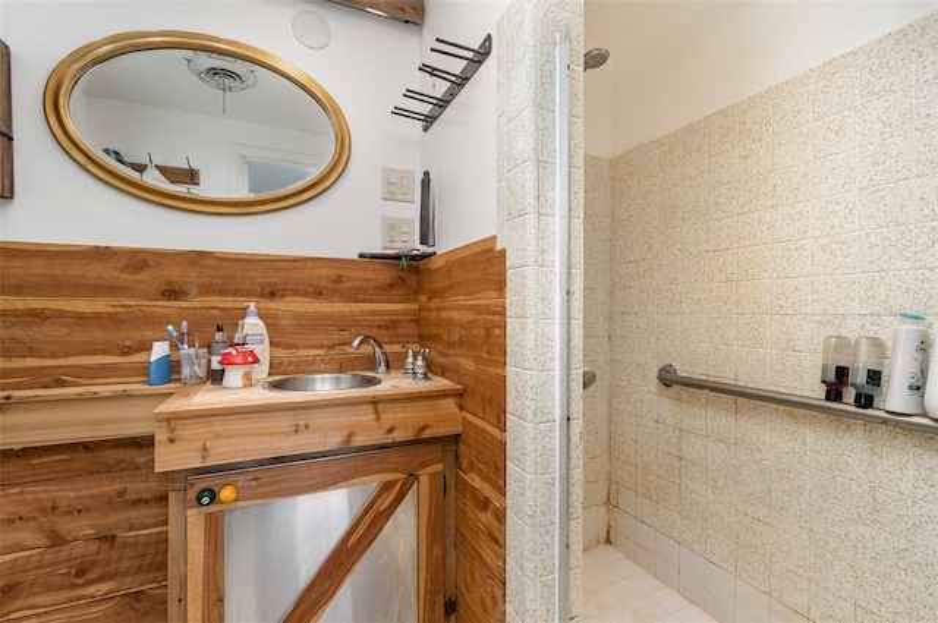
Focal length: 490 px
At its longest, the shampoo bottle on shelf located at (907, 367) measures roughly 8.4 inches.
To fit around the shampoo bottle on shelf located at (907, 367), the fingers should spread 2.8 inches.
Measured from the camera, the closer of the oval mirror located at (197, 122) and the wooden vanity counter located at (298, 419) is the wooden vanity counter.
Comparing the soap dispenser bottle located at (257, 340) and the wooden vanity counter located at (298, 419), the one that measures more along its longest axis is the wooden vanity counter.
The image puts the soap dispenser bottle located at (257, 340) at a depth of 50.1 inches.
